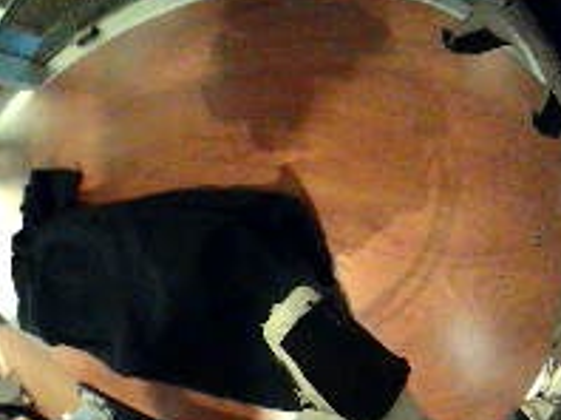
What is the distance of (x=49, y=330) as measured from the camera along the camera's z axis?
16.4 cm

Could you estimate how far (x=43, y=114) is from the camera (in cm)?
21.2

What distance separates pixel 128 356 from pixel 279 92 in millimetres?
330

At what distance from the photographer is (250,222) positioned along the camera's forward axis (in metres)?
0.176

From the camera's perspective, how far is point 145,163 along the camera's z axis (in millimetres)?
199

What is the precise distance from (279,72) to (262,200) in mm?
122

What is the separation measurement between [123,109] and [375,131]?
26.6 centimetres

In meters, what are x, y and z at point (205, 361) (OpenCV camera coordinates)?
(-0.073, 0.164, 0.184)

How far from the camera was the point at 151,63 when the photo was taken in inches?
7.76

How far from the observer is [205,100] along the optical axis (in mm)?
193

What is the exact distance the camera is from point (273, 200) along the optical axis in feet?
0.600

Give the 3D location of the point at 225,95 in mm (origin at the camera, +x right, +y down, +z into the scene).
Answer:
(-46, -112, 192)

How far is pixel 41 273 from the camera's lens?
174 mm

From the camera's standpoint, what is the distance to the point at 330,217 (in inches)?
7.39

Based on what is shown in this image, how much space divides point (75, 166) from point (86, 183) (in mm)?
40

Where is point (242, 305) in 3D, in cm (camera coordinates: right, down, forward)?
(-3.2, 8.6, 18.1)

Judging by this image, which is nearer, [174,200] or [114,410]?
[174,200]

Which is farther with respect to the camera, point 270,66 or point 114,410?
point 114,410

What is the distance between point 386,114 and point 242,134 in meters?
0.130

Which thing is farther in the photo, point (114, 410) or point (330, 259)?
point (114, 410)
